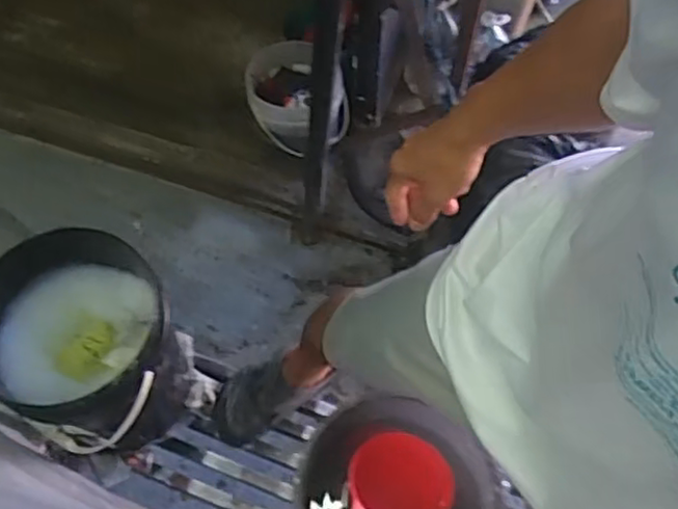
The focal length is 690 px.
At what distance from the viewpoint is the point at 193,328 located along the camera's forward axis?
2218mm

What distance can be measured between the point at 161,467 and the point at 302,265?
113.7 cm

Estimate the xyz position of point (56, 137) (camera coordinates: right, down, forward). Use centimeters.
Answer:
(-104.9, -43.4, 251.0)

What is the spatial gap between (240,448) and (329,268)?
3.576 feet

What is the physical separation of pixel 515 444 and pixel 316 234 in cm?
180.5

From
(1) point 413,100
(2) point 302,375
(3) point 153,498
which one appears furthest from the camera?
(1) point 413,100

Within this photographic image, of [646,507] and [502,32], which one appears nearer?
[646,507]

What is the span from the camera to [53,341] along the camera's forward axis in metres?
1.139

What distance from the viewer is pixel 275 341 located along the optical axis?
7.262 feet

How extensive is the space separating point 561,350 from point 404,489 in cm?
66.9

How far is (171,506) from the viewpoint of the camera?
184.1 cm

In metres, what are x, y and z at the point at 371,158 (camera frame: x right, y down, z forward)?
(0.110, -0.331, 2.380)

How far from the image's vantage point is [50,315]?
3.758 feet

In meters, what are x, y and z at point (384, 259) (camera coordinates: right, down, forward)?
(0.154, 0.016, 2.339)

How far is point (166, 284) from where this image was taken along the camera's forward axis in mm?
2284

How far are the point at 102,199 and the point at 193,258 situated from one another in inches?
15.71

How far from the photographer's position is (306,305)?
2272 mm

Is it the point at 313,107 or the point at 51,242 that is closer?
the point at 51,242

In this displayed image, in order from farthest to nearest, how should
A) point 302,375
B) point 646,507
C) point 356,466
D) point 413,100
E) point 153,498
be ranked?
point 413,100, point 153,498, point 302,375, point 356,466, point 646,507

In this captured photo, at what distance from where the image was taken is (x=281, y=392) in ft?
4.025

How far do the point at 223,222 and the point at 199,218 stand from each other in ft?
0.292

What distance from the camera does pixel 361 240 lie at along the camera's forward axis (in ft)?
7.735

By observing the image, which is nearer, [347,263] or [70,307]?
[70,307]
